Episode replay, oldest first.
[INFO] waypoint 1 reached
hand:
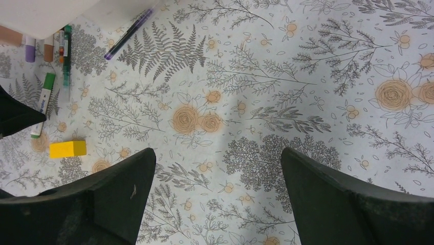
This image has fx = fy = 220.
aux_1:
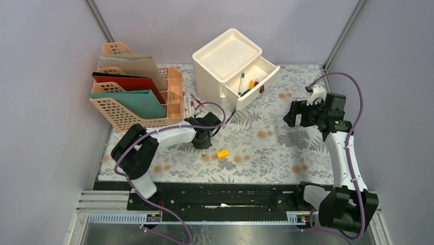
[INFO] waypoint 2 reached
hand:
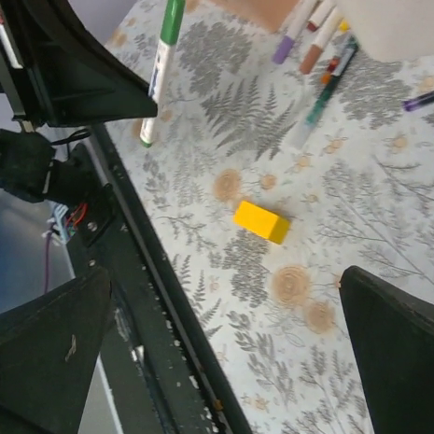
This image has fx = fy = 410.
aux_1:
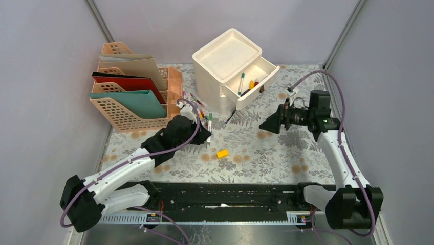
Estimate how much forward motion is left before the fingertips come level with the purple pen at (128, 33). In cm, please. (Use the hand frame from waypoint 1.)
26.8cm

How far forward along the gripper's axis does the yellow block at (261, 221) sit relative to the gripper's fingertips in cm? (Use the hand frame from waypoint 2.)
17.3cm

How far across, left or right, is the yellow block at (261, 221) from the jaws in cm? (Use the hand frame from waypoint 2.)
right 3.4cm

